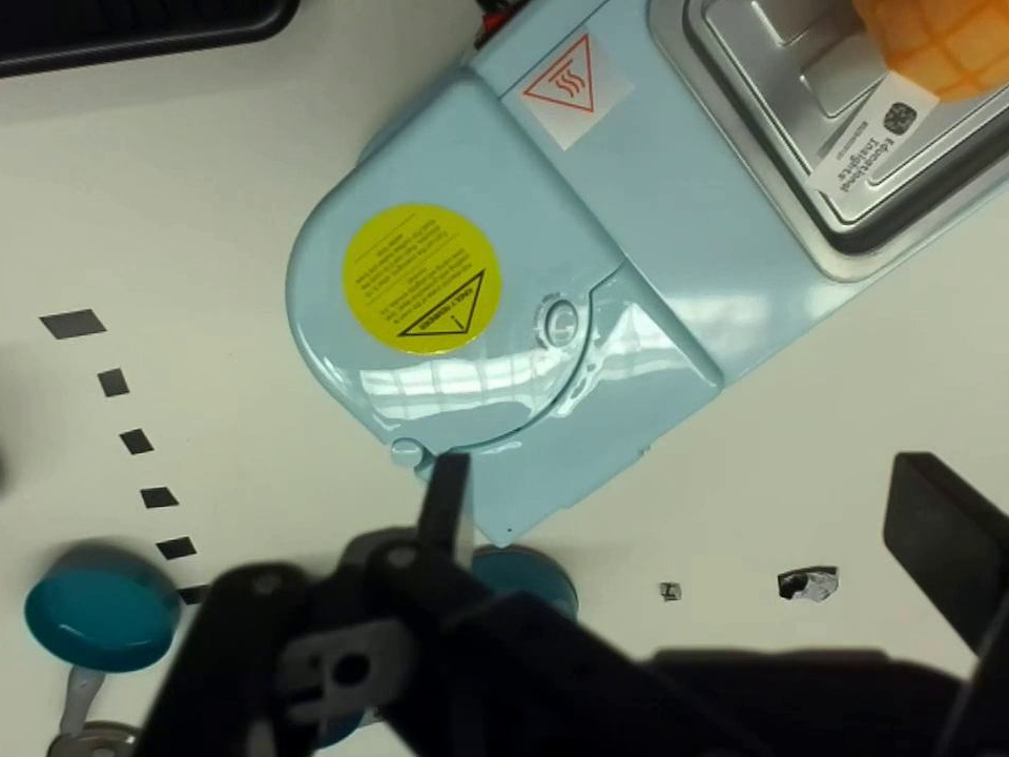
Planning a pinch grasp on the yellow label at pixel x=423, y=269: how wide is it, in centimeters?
Probably around 6.5 cm.
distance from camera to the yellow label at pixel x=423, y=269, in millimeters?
About 320 mm.
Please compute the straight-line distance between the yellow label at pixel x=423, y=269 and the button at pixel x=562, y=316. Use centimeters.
Looks like 6.2 cm.
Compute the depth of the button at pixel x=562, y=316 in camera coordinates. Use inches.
About 13.0 in from the camera.
